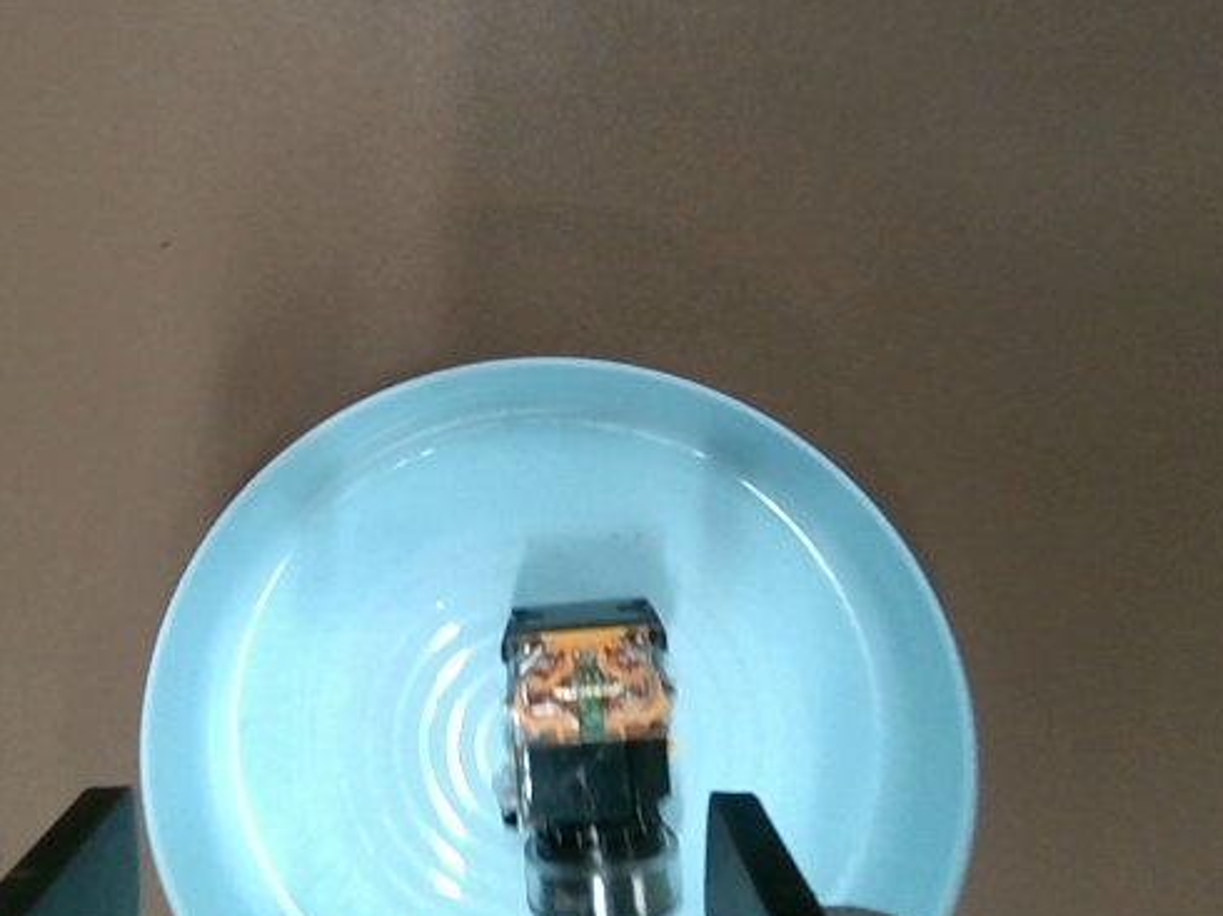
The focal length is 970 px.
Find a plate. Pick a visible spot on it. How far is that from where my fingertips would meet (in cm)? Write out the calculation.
Where the fingertips would meet: at (423, 846), depth: about 16.4 cm
Plate: at (335, 844), depth: about 23.1 cm
Forward = object depth - fingertip depth = 23.1 - 16.4 = 6.7 cm
Right of the fingertips: about -2.5 cm
Down from the fingertips: about 2.5 cm
Straight-line distance = sqrt(forward^2 + right^2 + down^2) = sqrt(6.7^2 + (-2.5)^2 + 2.5^2) = 7.6 cm
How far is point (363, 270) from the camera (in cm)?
22.9
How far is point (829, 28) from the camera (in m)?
0.218
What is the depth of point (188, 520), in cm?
23.6
